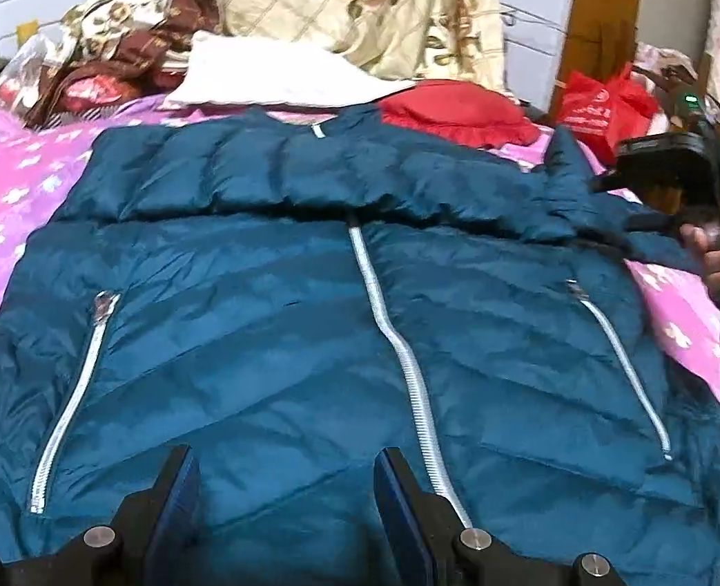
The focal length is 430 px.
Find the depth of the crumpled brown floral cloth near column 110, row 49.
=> 721 millimeters
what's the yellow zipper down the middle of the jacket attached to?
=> the zipper is silvery white, not yellow; it's on the jacket front
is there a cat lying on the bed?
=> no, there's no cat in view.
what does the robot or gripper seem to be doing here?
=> it looks like it's folding a puffy jacket laid out on a bed.
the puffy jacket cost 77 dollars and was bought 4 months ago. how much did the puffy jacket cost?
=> 77 dollars
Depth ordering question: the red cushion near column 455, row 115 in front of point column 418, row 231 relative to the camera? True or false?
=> False
